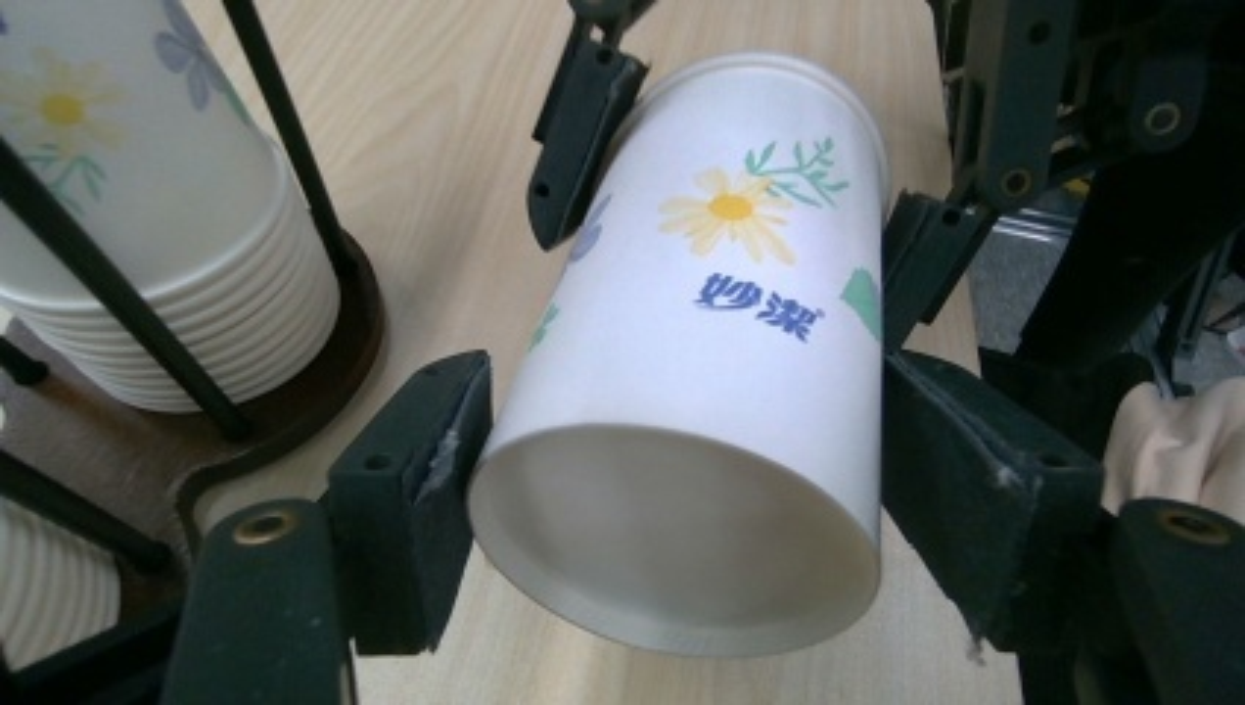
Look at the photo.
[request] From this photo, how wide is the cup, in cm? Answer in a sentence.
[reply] The physical width of the cup comes out to 4.7 centimeters.
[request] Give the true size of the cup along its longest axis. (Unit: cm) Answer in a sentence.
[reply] From one end to the other, the cup is roughly 10.1 centimeters.
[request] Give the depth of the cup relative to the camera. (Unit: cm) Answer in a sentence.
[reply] The camera is separated from the cup by 7.3 centimeters.
